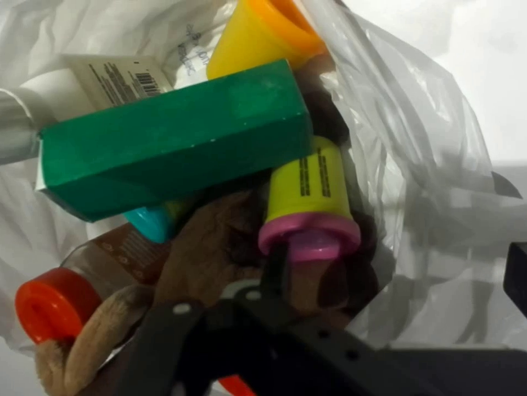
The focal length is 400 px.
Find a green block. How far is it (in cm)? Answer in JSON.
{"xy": [179, 140], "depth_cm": 16.9}
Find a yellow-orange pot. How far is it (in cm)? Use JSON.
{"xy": [256, 38], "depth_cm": 18.2}
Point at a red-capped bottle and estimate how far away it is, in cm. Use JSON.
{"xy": [56, 305], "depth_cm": 19.2}
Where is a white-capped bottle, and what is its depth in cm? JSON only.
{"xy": [96, 82], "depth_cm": 20.2}
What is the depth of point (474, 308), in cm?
21.2
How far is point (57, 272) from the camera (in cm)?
19.9
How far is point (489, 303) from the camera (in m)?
0.214
